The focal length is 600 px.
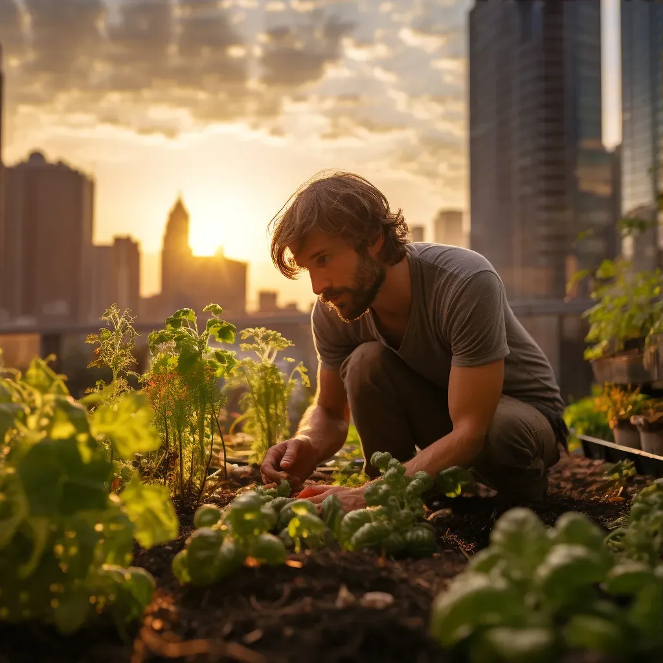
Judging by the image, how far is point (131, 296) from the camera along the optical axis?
2373 inches

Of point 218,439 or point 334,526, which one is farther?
point 218,439

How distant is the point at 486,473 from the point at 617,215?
5863 centimetres

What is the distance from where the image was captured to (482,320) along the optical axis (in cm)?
224

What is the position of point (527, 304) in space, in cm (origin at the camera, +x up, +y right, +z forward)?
(39, 281, 859)

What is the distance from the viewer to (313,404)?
296 centimetres

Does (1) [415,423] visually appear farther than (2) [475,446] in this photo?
Yes

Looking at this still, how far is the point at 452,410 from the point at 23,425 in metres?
1.50

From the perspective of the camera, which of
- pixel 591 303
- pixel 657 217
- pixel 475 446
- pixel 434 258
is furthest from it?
pixel 591 303

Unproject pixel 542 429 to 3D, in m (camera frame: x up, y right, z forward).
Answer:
(-0.42, 0.90, 2.56)

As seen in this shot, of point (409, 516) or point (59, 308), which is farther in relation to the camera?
point (59, 308)

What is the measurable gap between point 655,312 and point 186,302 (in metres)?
43.5

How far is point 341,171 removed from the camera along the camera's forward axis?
2.67 m

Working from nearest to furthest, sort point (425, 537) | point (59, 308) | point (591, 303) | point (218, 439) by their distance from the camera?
point (425, 537)
point (218, 439)
point (591, 303)
point (59, 308)

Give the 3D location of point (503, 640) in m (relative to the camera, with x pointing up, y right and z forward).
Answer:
(-0.36, 0.20, 0.70)

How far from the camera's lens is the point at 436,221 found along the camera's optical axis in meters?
60.9

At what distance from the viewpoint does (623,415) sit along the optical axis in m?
3.13

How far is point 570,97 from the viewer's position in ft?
172

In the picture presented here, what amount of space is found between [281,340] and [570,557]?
219cm

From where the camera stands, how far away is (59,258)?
70625 millimetres

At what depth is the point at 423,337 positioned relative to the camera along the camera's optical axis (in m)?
2.54

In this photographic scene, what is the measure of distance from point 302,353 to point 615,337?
402 cm

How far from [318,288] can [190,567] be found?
1.37m
